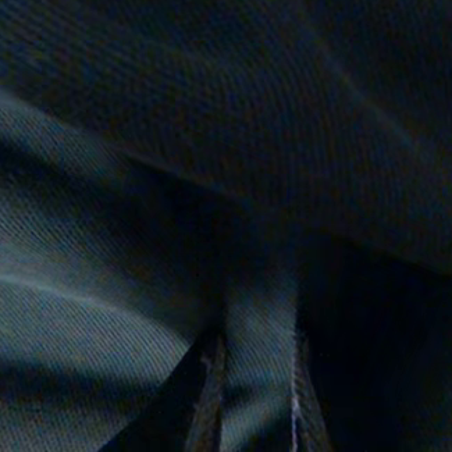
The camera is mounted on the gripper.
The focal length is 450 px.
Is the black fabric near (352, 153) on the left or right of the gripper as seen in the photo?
I'm going with right.
